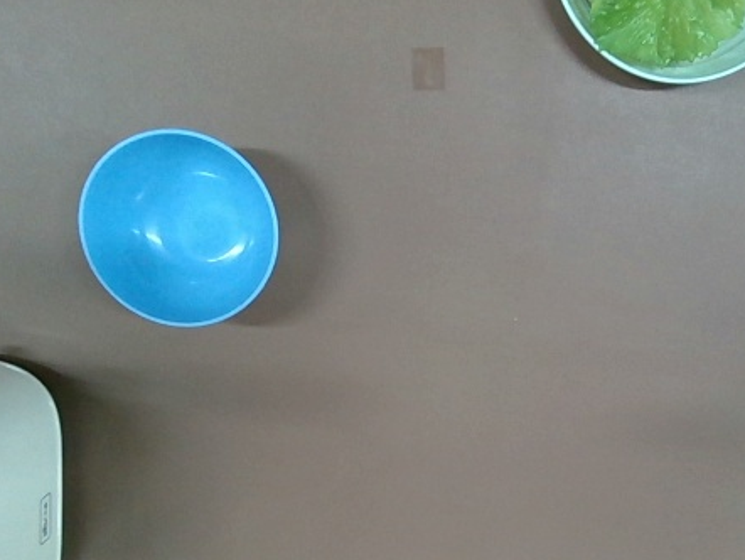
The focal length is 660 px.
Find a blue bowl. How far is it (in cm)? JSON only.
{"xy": [179, 225], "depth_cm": 49.4}
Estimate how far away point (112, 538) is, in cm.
55.8
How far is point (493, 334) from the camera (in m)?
0.529
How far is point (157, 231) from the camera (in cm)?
49.2
